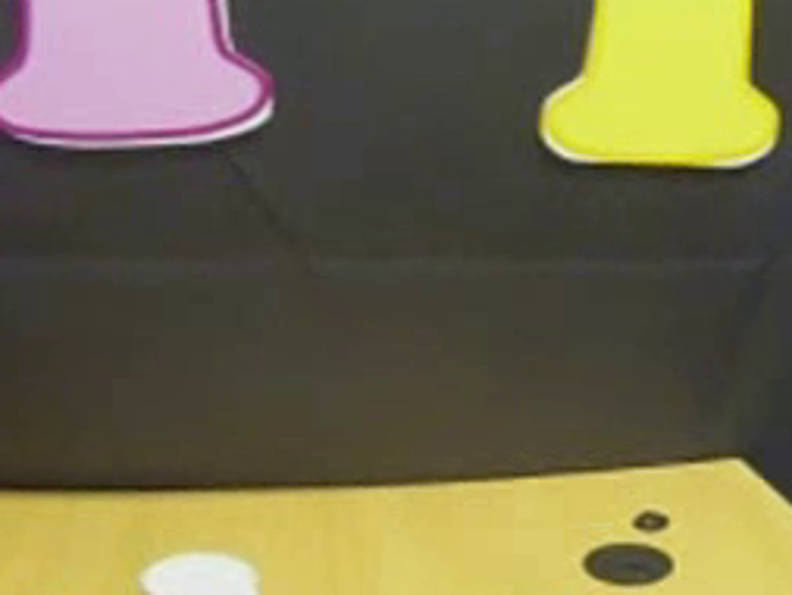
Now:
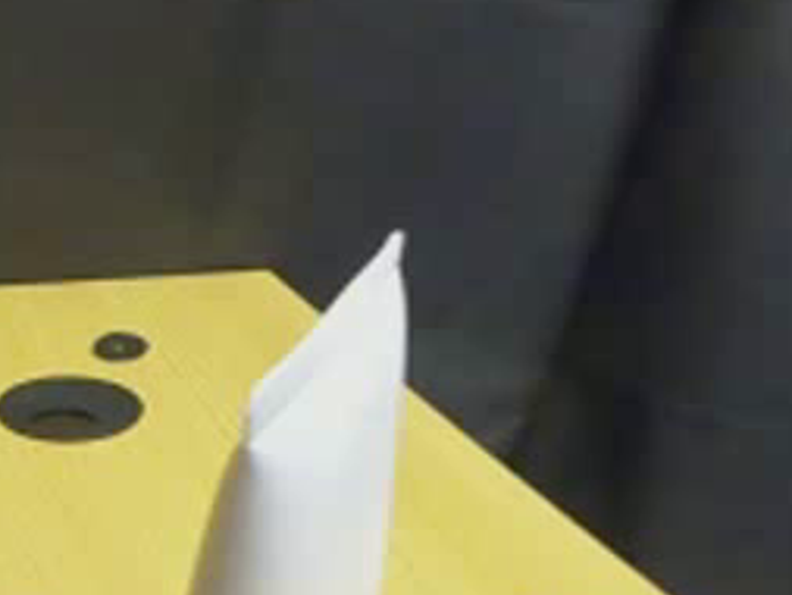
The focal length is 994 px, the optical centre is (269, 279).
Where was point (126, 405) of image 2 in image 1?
[662, 561]
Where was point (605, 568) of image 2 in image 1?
out of view
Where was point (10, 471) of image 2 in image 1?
out of view
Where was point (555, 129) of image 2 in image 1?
out of view
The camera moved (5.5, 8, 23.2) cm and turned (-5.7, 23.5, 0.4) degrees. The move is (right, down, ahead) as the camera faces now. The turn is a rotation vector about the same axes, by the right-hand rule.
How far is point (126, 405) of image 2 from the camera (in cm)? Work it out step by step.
Same point in image 1: (662, 561)
Lens distortion: too large to triangulate
Estimated depth ≈ 37.0 cm
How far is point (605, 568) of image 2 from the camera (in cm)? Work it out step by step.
Same point in image 1: out of view, so can't triangulate
Estimated depth ≈ 29.3 cm
